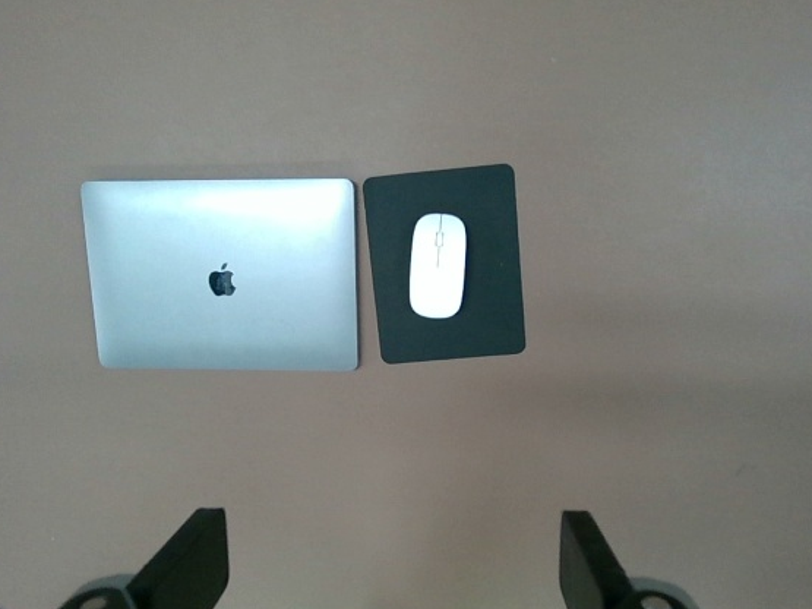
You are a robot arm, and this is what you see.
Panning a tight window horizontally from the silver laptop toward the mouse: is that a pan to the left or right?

right

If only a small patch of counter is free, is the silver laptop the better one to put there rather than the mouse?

no

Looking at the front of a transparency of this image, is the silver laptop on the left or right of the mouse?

left

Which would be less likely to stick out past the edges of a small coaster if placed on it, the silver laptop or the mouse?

the mouse

